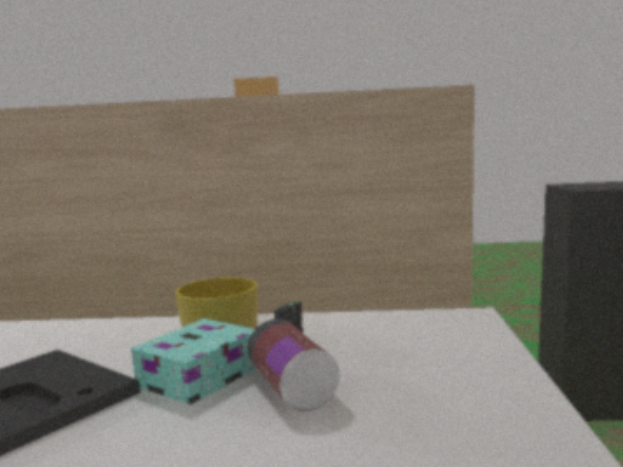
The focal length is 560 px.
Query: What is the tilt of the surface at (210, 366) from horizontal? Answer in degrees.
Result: 90
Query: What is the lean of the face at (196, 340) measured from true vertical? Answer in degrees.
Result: 90
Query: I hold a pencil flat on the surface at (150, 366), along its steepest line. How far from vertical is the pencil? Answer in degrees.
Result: 0
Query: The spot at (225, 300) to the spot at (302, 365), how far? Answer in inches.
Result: 9
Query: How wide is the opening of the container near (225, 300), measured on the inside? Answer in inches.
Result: 4
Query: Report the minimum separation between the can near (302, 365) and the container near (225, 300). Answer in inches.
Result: 5
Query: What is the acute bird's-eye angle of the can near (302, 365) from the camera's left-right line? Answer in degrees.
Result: 67
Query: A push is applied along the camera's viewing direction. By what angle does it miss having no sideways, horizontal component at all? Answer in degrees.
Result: 80
